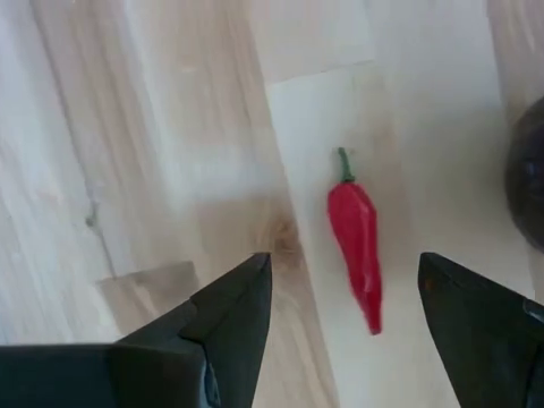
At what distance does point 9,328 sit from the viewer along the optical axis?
158mm

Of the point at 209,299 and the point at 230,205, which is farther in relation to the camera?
the point at 230,205

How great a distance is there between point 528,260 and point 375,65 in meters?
0.097

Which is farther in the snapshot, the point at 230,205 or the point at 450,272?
the point at 230,205

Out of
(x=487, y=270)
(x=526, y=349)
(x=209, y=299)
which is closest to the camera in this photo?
(x=526, y=349)

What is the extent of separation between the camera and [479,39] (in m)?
0.129

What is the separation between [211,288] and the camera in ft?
0.273

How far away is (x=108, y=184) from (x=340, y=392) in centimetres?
12.4

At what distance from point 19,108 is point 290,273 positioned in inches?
4.76

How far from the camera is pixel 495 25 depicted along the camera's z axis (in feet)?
0.421

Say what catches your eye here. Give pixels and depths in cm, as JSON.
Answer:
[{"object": "chili", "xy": [356, 241], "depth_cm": 13.4}]

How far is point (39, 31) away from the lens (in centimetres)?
14.6

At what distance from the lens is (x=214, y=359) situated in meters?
0.063

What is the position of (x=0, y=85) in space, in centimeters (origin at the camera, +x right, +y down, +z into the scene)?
(-10.1, -4.5, 15.0)

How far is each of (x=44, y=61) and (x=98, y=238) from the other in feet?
0.227

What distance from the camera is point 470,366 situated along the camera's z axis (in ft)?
0.242

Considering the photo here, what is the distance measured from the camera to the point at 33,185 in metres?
0.152

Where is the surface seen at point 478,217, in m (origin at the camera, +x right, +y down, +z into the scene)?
(0.081, 0.005, 0.135)
